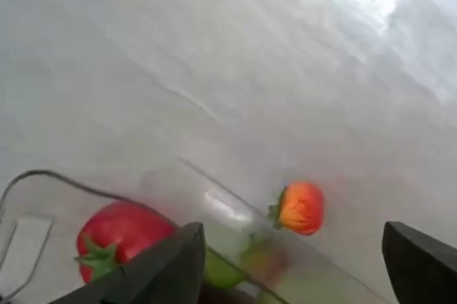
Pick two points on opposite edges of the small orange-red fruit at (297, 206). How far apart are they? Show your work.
Physical size ≈ 3.2 cm
Endpoints: (294, 231), (300, 182)
Apparent size = √((300 - 294)² + (231 - 182)²) = 49 px
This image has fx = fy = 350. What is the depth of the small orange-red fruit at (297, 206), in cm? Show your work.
Depth = focal length × physical size / apparent size = 350 × 3.2 / 49 = 22.9 cm
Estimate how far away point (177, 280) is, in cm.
8.1
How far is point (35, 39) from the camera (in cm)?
27.4
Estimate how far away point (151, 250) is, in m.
0.09
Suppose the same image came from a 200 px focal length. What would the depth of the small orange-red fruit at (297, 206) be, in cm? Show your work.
Depth = focal length × physical size / apparent size = 200 × 3.2 / 49 = 13.1 cm
